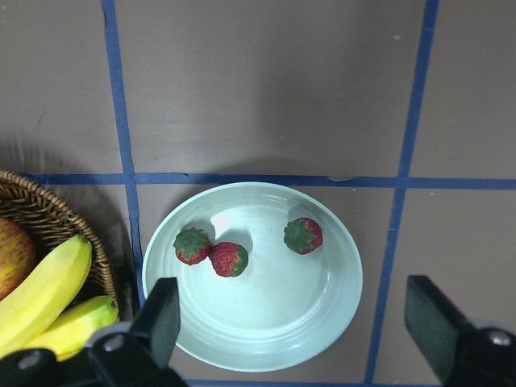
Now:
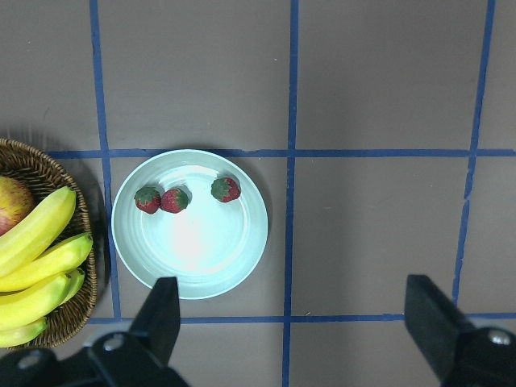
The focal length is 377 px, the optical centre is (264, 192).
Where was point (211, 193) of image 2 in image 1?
[285, 241]
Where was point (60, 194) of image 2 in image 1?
[69, 250]
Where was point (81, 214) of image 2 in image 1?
[100, 269]
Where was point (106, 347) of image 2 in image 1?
on the gripper
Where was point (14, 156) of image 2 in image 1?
[1, 187]
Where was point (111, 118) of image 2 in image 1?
[137, 129]
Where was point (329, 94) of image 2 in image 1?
[473, 97]
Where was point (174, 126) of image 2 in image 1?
[230, 141]
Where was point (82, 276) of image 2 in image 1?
hidden
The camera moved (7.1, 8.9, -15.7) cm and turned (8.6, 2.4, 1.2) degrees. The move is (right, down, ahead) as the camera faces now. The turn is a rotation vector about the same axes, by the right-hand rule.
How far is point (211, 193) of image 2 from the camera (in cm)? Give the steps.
Match in image 1: (285, 241)
Lens distortion: small
Corrected for the turn = (285, 241) rotated by (-8.6, -2.4, -1.2) degrees = (271, 300)
Parallax in y = 300 - 193 = 107 px
Pixels from centre = 300 - 192 = 108 px
Depth = (focal length × move down - pixels from centre × move ahead) / parallax = (377 × 8.9 - 108 × (-15.7)) / 107 = (3355.3 - (-1695.6)) / 107 = 5050.9 / 107 = 47.2 cm
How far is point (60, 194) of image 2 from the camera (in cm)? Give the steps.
Match in image 1: (69, 250)
Lens distortion: small
Corrected for the turn = (69, 250) rotated by (-8.6, -2.4, -1.2) degrees = (43, 316)
Parallax in y = 316 - 194 = 122 px
Pixels from centre = 316 - 192 = 124 px
Depth = (focal length × move down - pixels from centre × move ahead) / parallax = (377 × 8.9 - 124 × (-15.7)) / 122 = (3355.3 - (-1946.8)) / 122 = 5302.1 / 122 = 43.5 cm
